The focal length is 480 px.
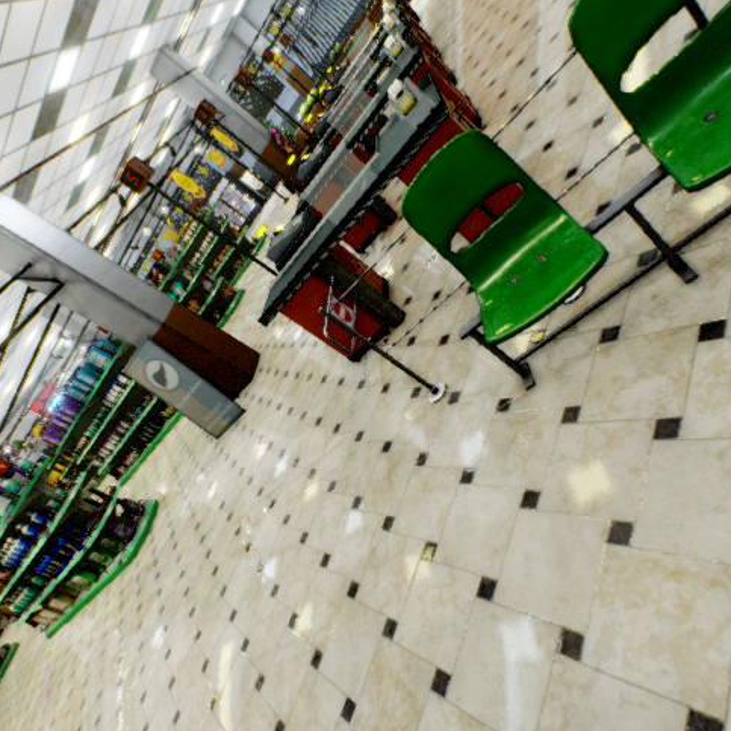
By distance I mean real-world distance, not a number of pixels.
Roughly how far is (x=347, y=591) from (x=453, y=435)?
44.9 inches

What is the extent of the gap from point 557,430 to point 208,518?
4.61 meters

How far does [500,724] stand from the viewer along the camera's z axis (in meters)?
1.75

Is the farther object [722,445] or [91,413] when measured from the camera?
[91,413]

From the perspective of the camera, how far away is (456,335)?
3.50 m

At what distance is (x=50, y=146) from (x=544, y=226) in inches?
428

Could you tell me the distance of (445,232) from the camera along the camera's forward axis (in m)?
2.40

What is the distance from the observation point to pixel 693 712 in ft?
4.53

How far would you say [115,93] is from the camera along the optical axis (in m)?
11.5

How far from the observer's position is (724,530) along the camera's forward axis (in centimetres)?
159

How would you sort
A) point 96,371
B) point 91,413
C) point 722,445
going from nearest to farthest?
point 722,445, point 96,371, point 91,413

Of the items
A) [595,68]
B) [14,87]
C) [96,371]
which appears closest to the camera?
[595,68]

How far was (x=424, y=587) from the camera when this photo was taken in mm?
2403

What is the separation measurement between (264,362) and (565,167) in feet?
16.8

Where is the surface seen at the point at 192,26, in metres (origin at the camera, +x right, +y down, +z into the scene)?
(-5.16, -9.96, 14.66)

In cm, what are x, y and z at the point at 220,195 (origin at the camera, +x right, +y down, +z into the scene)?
(-728, -831, 2412)

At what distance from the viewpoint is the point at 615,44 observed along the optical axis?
1950mm

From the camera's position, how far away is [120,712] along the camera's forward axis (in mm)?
4555

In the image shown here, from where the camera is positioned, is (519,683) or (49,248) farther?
(49,248)

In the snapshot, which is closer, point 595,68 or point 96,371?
point 595,68

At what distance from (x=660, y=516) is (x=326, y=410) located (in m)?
3.17

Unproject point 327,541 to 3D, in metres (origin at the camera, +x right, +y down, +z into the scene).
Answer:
(-0.28, 1.24, 3.33)

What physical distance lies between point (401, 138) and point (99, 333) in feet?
60.3
